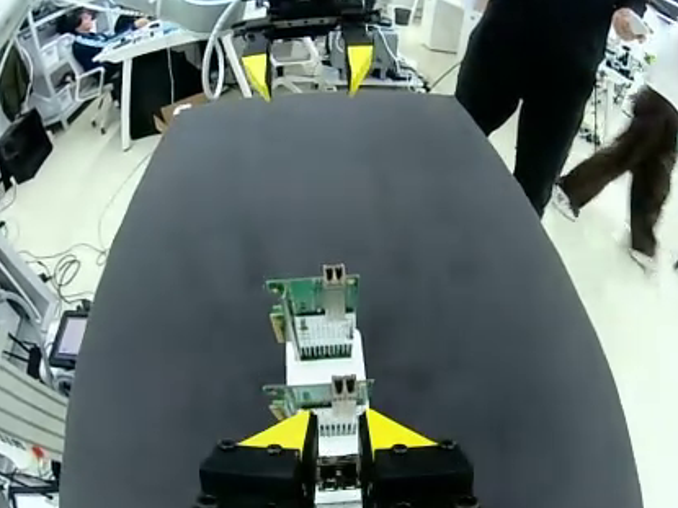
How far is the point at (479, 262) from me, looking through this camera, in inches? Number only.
16.8
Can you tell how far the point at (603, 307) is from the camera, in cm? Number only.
126.0
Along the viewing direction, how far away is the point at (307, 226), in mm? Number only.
473
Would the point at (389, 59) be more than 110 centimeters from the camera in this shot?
yes
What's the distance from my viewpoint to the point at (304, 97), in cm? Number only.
73.6
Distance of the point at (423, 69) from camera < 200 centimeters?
no
